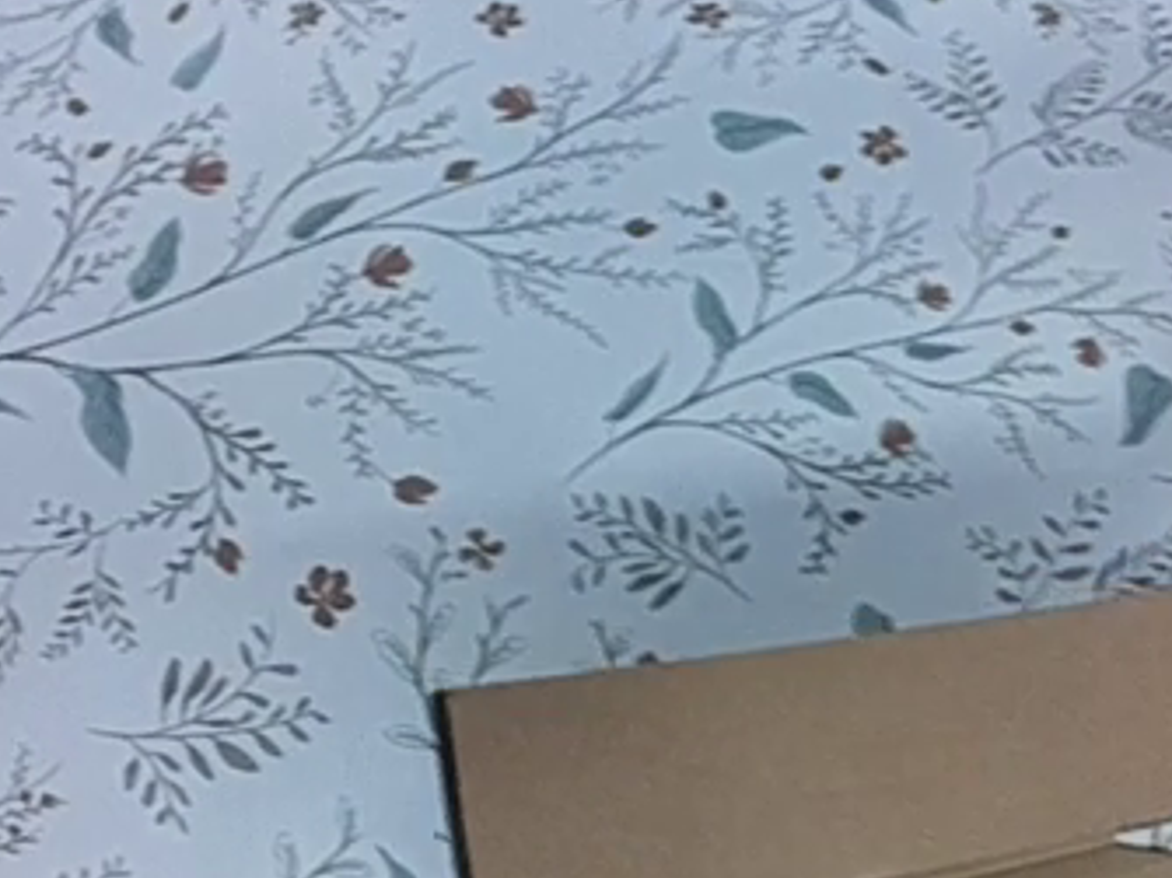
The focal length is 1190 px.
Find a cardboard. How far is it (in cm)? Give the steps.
Position in the image: (652, 802)
Edges: (951, 628), (985, 871)
Size in the image = √((985 − 951)² + (871 − 628)²) = 245 px
Actual size ≈ 4.9 cm
Distance from the camera = focal length × actual size / size in the image = 1190 × 4.9 / 245 = 23.8 cm
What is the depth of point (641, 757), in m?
0.22
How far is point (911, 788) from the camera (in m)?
0.23
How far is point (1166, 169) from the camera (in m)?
0.42
